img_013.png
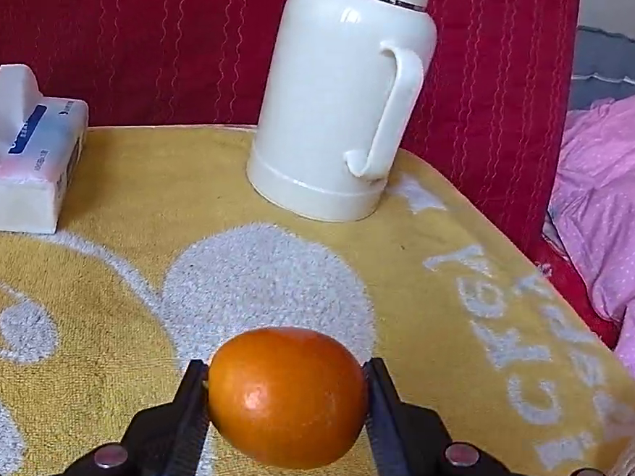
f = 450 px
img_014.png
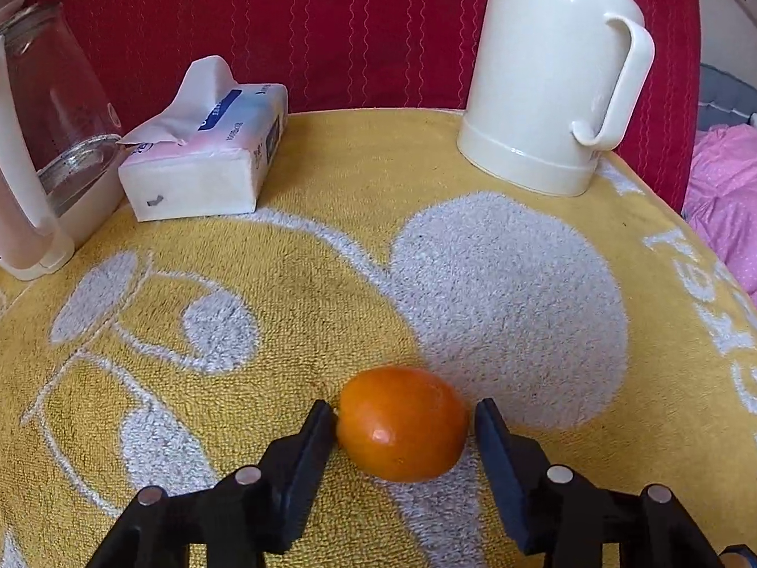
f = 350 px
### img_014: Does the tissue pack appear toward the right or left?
Left

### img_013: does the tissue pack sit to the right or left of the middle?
Left

